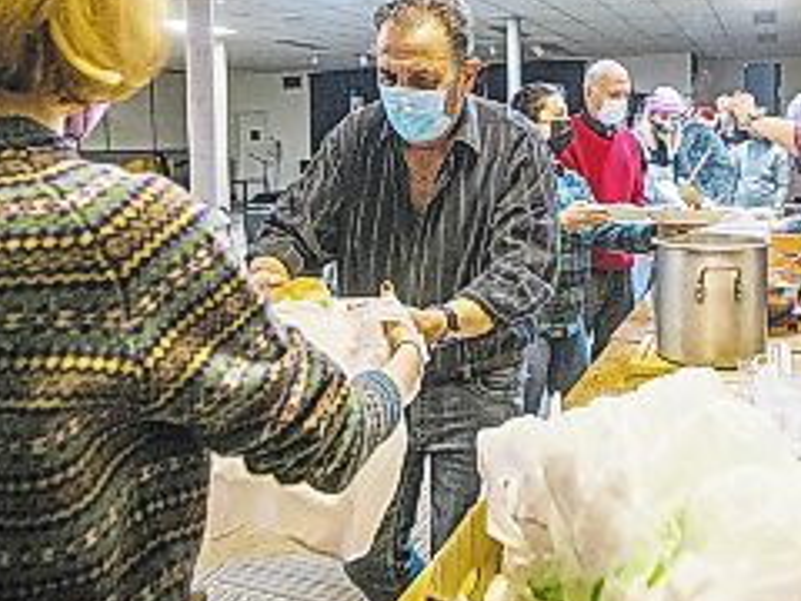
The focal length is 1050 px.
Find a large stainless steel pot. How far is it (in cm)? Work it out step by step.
Location: (709, 298)
Endpoints: (702, 365), (715, 235)
Size in pixels = sqrt((715 - 702)^2 + (365 - 235)^2) = 131 px
Actual size: about 28.3 cm
Distance = focal length * actual size / size in pixels = 1050 * 28.3 / 131 = 226.8 cm
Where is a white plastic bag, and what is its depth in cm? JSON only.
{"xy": [709, 552], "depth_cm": 94.9}
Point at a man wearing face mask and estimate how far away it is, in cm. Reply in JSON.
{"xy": [432, 248], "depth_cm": 224.9}
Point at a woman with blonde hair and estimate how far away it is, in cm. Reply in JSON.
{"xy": [8, 352], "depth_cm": 97.6}
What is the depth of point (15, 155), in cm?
103.3
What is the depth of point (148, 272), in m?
1.02
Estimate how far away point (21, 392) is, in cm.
97.5
